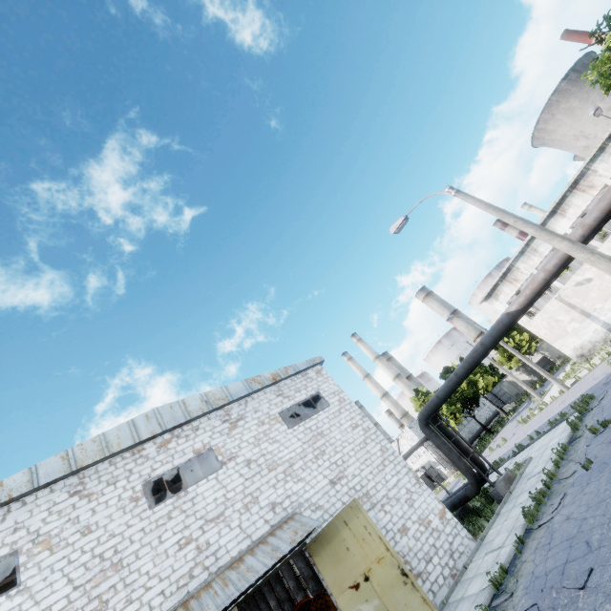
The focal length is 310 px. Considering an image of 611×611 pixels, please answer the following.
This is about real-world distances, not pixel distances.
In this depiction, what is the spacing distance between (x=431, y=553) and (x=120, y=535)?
11898 millimetres

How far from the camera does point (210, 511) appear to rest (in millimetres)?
11648

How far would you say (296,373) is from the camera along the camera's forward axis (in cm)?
1784

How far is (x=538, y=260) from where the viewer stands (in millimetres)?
27688

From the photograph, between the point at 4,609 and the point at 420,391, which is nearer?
the point at 4,609

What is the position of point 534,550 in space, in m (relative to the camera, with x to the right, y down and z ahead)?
(6.82, 7.30, 9.11)

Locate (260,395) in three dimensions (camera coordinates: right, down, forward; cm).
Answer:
(-240, 478, 1619)

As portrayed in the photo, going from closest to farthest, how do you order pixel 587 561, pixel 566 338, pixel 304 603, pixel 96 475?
pixel 587 561 < pixel 96 475 < pixel 304 603 < pixel 566 338

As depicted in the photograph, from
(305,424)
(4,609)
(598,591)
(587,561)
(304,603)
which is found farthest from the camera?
(304,603)

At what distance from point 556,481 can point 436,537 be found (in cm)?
527

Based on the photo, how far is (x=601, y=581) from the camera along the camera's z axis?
612 centimetres

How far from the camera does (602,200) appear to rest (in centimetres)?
1017

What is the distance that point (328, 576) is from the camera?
1088cm

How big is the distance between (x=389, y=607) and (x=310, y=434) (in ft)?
22.1

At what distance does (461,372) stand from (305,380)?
27.0 ft

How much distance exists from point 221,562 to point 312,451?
5496 millimetres

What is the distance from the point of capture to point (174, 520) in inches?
438

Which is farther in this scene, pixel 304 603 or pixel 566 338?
pixel 566 338

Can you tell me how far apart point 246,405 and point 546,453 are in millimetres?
15549

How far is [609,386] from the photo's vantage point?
16453 mm

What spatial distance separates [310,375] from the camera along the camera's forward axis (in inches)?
715

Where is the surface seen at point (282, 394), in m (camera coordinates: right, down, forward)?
(-1.27, 4.85, 16.59)

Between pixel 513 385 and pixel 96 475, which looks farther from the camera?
pixel 513 385
